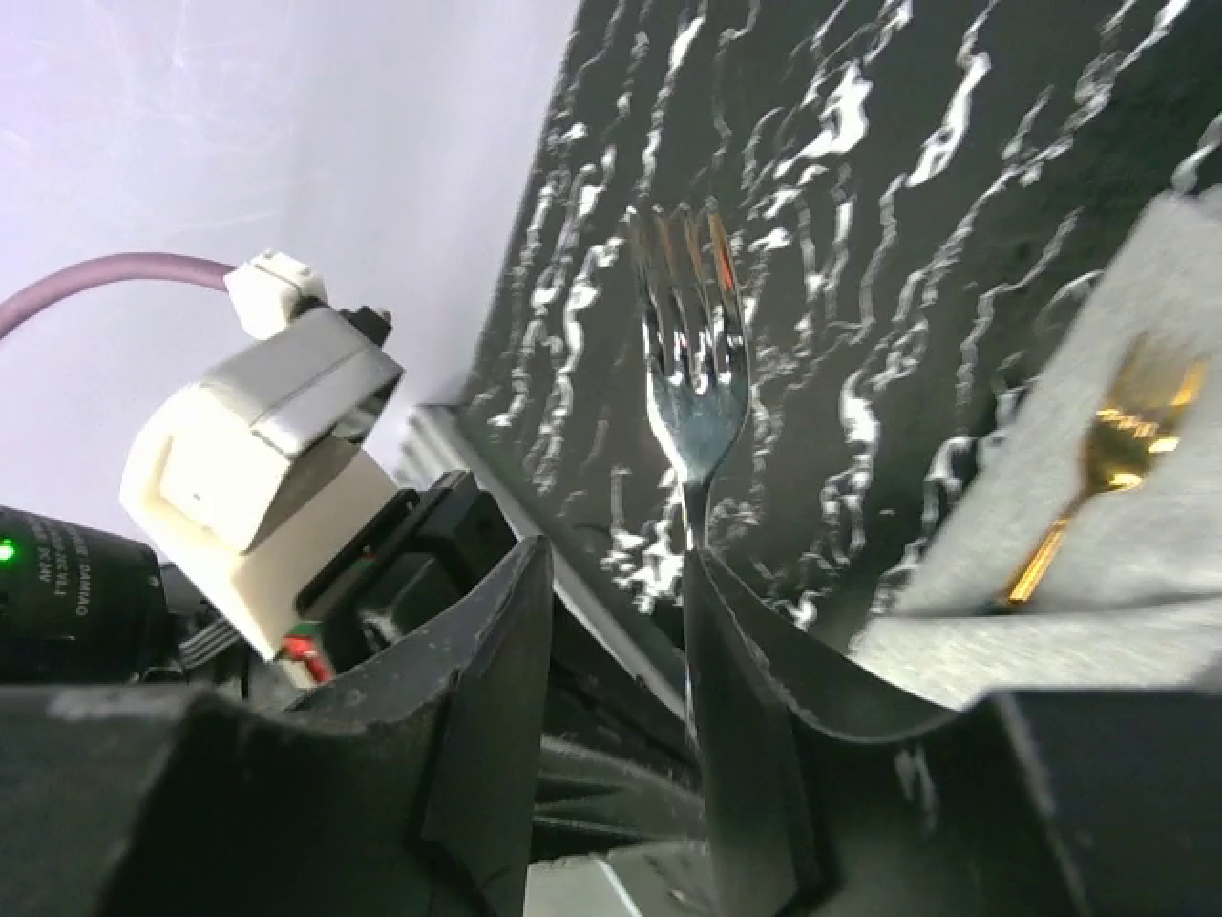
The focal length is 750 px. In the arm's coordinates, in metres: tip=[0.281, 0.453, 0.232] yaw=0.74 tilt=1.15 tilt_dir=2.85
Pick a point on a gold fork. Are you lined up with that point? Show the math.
Gold fork: pixel (1156, 386)
Going straight down, the gripper lands at: (1014, 526)
Gap right in the image ≈ 0.047 m
Gap up in the image ≈ 0.047 m
Image right, in the arm's axes = (cos(yaw), sin(yaw)) = (cos(0.74), sin(0.74)) = (0.738, 0.674)
Image up, in the arm's axes = (-sin(yaw), cos(yaw)) = (-0.674, 0.738)
Move = gap right × image right + gap up × image up = 0.047 × (0.738, 0.674) + 0.047 × (-0.674, 0.738) = (0.003, 0.066) m
Target = tip + move = (0.281, 0.453) + (0.003, 0.066) = (0.284, 0.519) m
Distance to move = √(0.003² + 0.066²) = 0.066 m
Lined up (within 0.02 m)? 0.066 ≥ 0.02, so no
